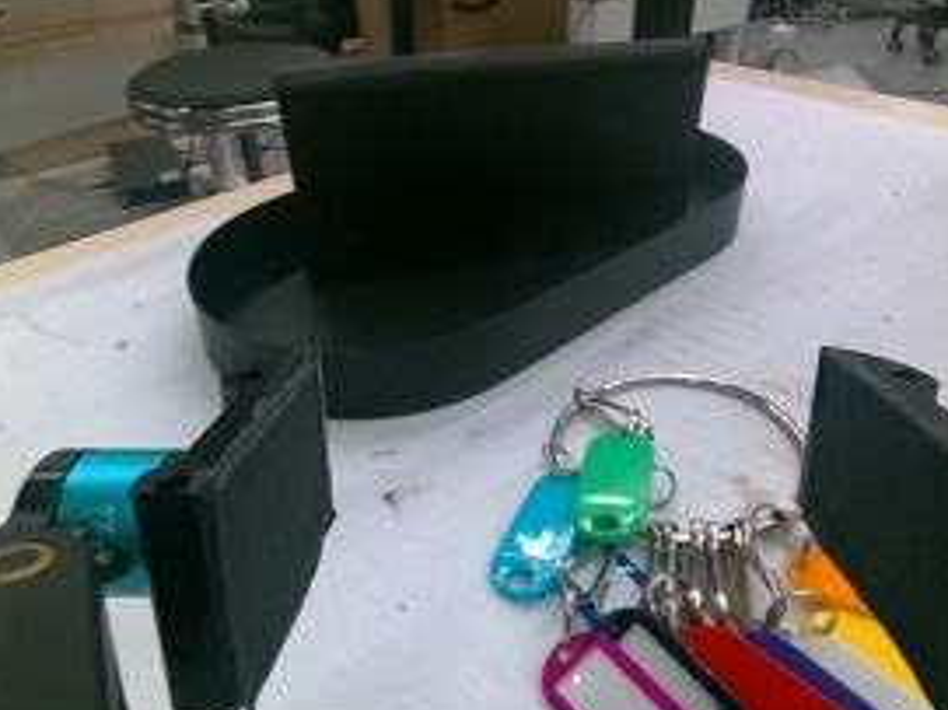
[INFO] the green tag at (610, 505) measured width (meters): 0.021
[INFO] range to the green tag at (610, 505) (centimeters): 22.1
